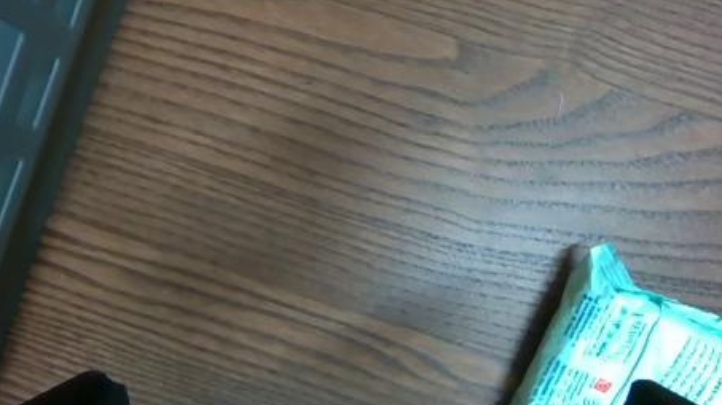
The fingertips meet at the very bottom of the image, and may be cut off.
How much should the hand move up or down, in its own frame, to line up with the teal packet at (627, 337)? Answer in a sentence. For the arm to point straight at the teal packet at (627, 337), its up/down shift in the gripper's frame is 1.8 inches down.
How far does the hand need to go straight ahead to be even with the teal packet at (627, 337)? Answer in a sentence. The axial distance from the jaws to the teal packet at (627, 337) is 2.9 inches.
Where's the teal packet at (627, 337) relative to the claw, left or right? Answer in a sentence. To grasp the teal packet at (627, 337), the jaws have to slide right.
